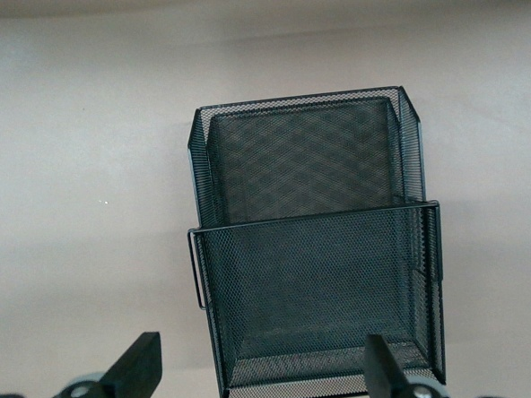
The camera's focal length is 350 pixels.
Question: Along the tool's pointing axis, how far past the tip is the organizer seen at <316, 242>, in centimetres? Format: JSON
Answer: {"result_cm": 32.1}

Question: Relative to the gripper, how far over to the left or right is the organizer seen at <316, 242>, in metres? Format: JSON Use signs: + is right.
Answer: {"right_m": 0.051}

